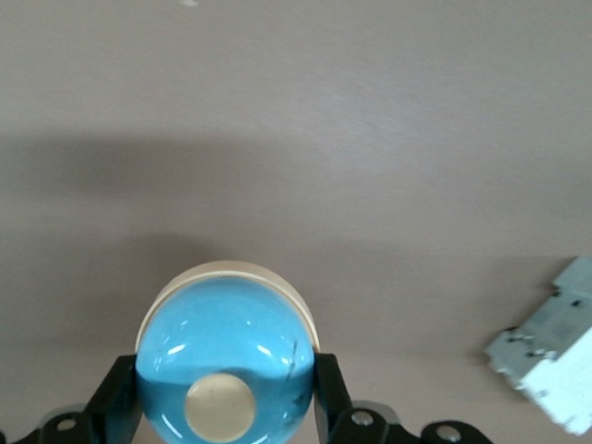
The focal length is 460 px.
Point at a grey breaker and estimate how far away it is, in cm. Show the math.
Location: (572, 360)
Opposite edges: (557, 276), (557, 423)
Apparent span = 423 - 276 = 147 px
True span ≈ 7.4 cm
Distance from the camera = focal length * true span / apparent span = 460 * 7.4 / 147 = 23.2 cm
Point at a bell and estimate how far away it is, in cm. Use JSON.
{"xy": [227, 388], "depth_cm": 12.7}
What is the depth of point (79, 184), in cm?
23.4
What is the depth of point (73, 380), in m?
0.249
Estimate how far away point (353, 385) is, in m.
0.252
